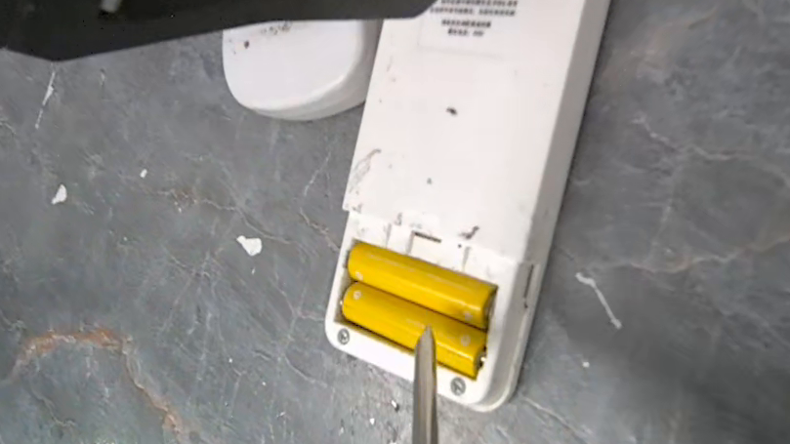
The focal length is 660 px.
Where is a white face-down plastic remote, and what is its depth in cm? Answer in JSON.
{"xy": [503, 85], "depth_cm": 15.3}
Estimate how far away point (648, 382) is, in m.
0.146
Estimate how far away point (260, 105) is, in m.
0.196
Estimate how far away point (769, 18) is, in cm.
13.8
